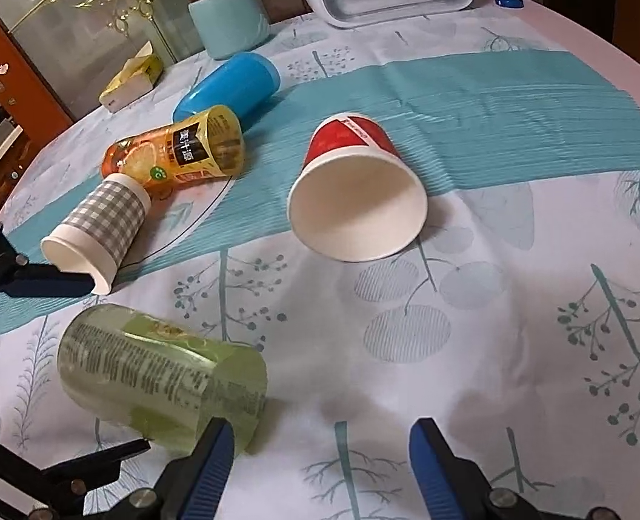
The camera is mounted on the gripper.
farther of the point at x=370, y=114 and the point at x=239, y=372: the point at x=370, y=114
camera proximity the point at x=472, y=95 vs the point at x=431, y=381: the point at x=431, y=381
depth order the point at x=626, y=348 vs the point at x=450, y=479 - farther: the point at x=626, y=348
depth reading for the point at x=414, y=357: 172 millimetres
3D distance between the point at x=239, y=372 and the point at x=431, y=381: 89 millimetres
